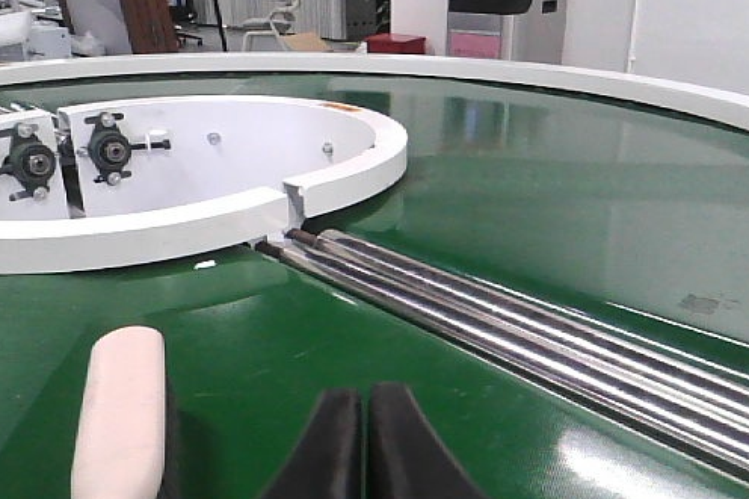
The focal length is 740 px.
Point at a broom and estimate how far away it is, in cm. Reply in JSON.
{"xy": [118, 446], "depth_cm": 31.2}
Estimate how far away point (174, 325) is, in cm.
53.5
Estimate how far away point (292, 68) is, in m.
1.680
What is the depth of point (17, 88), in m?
1.504
